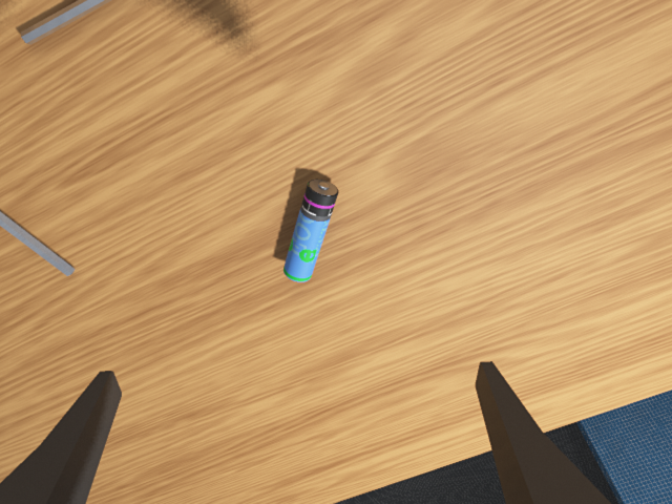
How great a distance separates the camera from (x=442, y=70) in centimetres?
20.9

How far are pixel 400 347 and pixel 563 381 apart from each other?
0.12 meters

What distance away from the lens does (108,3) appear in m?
0.18

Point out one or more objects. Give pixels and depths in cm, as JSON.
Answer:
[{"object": "battery", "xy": [310, 229], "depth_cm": 23.3}, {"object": "hex key", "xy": [4, 223], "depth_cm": 22.7}]

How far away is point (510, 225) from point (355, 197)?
0.266 ft

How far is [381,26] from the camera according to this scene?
0.20 metres

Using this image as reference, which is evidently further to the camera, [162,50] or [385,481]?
[385,481]

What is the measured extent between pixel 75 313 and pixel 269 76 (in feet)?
0.53

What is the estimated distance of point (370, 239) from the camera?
258mm

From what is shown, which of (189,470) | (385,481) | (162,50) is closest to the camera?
(162,50)

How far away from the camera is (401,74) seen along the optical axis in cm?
20.8

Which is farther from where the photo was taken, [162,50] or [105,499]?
[105,499]

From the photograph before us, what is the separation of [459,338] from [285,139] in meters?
0.16

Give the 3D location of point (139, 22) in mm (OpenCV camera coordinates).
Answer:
(-71, -83, 188)

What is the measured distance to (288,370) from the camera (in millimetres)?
312

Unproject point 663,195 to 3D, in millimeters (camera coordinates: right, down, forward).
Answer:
(161, -28, 258)

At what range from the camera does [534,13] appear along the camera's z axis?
7.82 inches

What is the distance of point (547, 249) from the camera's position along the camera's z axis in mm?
272
